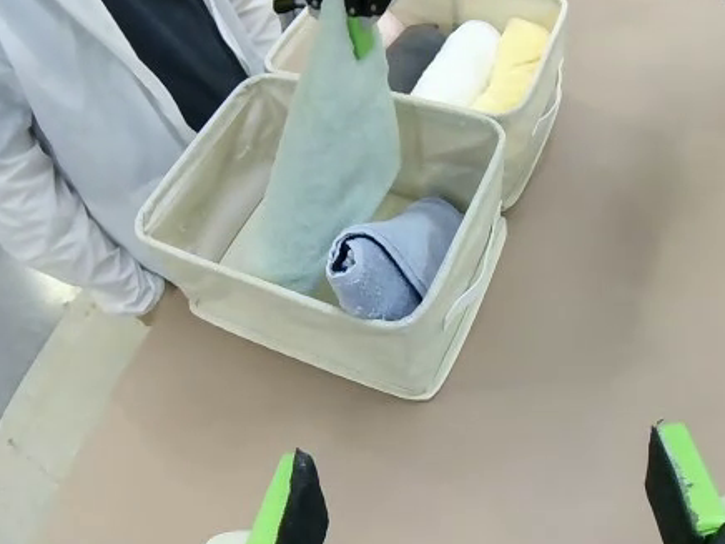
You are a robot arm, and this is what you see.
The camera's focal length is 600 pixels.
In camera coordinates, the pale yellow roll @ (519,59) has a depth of 61.9 cm.
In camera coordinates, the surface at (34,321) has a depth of 177.3 cm.
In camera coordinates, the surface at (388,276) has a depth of 41.9 cm.
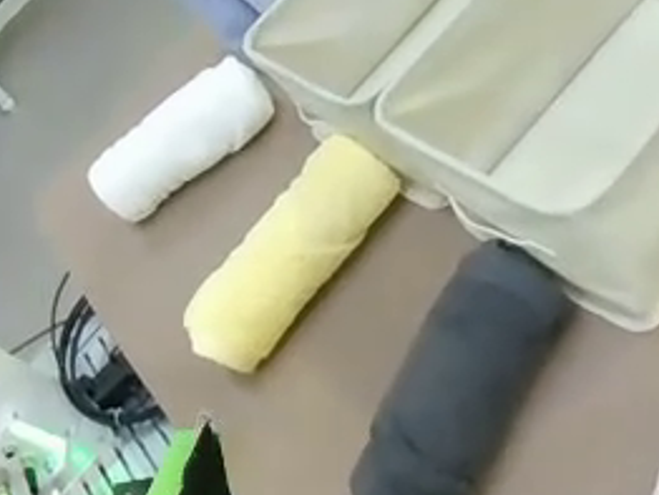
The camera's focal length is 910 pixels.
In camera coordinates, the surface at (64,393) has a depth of 110.3 cm.
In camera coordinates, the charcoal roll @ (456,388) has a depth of 58.1 cm.
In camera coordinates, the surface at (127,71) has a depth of 319.1 cm.
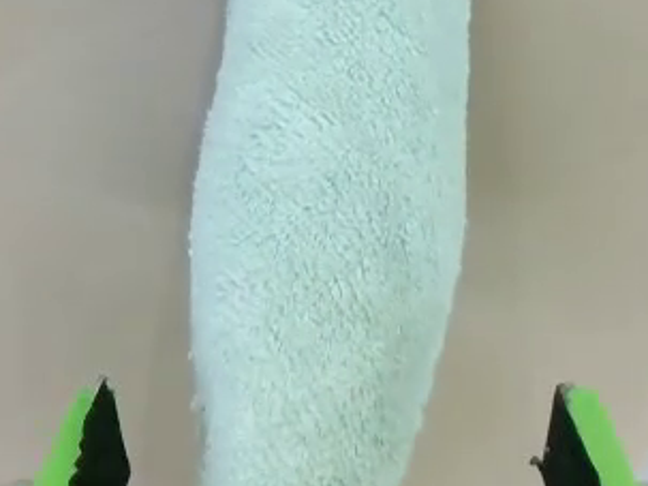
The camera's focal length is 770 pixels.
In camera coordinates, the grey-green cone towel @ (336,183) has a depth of 14.1 cm.
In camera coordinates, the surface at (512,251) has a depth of 29.1 cm.
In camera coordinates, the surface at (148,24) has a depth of 26.5 cm.
